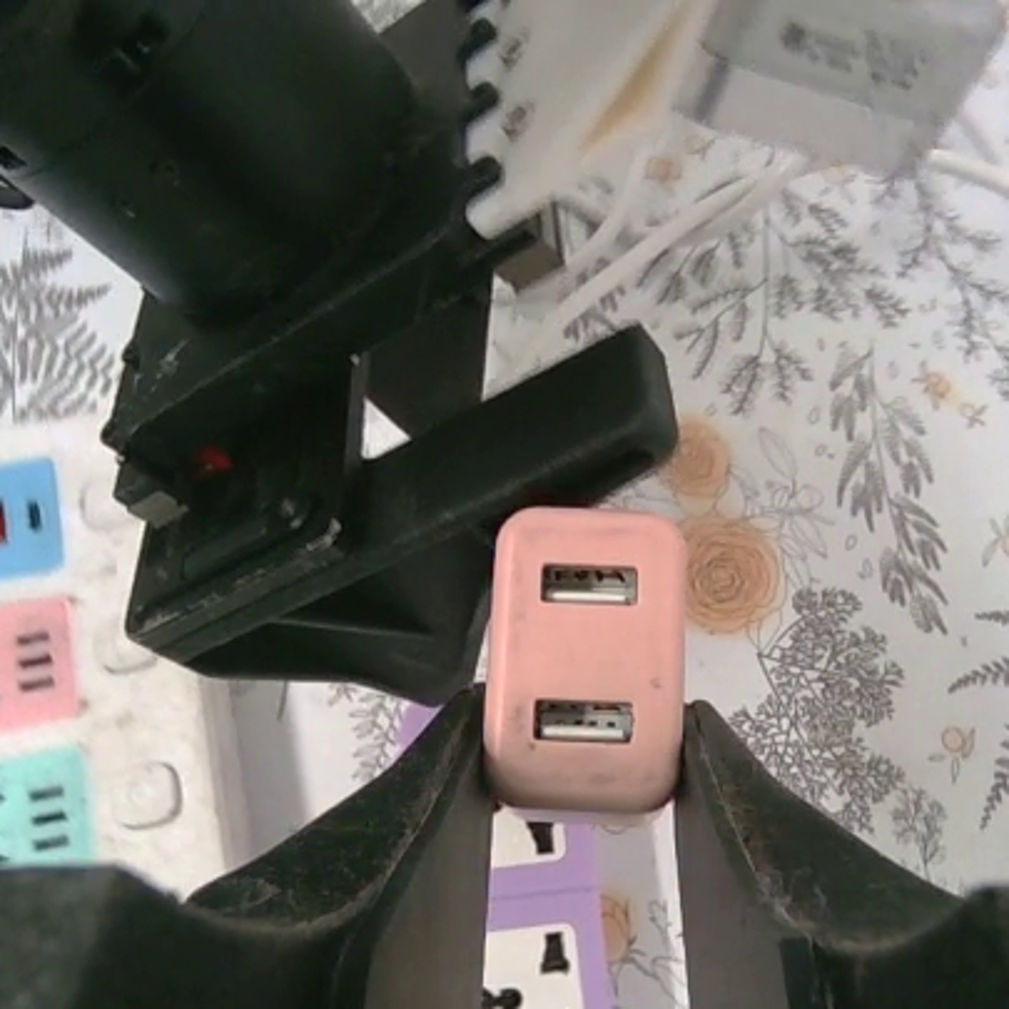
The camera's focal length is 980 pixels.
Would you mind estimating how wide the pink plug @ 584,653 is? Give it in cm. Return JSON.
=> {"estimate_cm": 2.5}
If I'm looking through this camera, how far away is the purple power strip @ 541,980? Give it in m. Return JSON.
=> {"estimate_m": 0.248}
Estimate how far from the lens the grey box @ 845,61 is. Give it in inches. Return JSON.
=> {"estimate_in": 5.3}
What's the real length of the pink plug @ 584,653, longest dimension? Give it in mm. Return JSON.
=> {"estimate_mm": 39}
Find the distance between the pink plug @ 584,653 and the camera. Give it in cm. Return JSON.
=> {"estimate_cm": 12.6}
